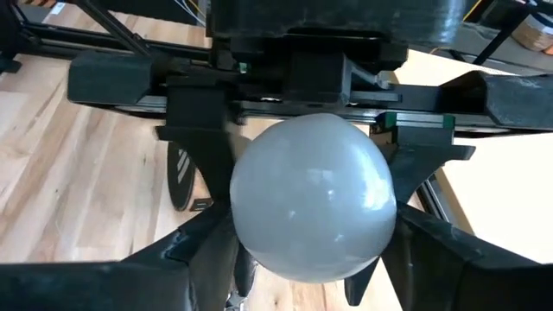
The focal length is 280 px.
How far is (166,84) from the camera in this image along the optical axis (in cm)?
10.1

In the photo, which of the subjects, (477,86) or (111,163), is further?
(111,163)

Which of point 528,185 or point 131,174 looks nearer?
point 131,174

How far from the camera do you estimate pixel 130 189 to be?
1.285 ft

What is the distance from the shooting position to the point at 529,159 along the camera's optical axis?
0.727m

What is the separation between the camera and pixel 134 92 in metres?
0.096

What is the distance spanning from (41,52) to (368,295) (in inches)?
26.62

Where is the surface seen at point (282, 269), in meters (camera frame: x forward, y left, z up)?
(0.087, 0.000, -0.035)

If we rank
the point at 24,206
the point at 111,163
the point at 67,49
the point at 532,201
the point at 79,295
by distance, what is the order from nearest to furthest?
the point at 79,295
the point at 24,206
the point at 111,163
the point at 67,49
the point at 532,201

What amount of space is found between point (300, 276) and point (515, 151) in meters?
0.892

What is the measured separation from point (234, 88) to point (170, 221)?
326mm

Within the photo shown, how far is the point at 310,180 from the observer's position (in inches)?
3.22

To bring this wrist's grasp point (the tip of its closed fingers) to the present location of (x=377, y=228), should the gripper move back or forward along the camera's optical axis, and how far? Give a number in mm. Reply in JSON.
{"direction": "back", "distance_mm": 27}

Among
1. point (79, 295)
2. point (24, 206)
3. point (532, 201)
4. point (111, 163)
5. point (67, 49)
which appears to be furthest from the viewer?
point (532, 201)

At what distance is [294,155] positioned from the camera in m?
0.085

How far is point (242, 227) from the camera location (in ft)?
0.283

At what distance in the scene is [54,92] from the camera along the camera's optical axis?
1.505 ft

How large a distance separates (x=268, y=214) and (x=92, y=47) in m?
0.617

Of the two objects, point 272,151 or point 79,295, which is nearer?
point 79,295

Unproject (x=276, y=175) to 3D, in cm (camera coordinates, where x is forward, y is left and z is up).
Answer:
(8.4, 0.1, -0.6)

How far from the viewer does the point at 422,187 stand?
52.2 centimetres

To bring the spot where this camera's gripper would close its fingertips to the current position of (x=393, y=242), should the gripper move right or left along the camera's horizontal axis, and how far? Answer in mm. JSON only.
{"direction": "right", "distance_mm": 24}

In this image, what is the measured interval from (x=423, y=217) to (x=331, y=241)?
0.028 m

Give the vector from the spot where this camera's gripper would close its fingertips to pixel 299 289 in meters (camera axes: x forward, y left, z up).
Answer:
(0.258, -0.014, -0.156)

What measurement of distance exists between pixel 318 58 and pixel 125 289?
79 mm

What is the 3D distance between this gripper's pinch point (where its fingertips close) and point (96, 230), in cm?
34.9

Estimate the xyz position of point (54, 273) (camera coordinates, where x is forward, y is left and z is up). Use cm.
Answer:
(3.5, 2.8, -1.5)
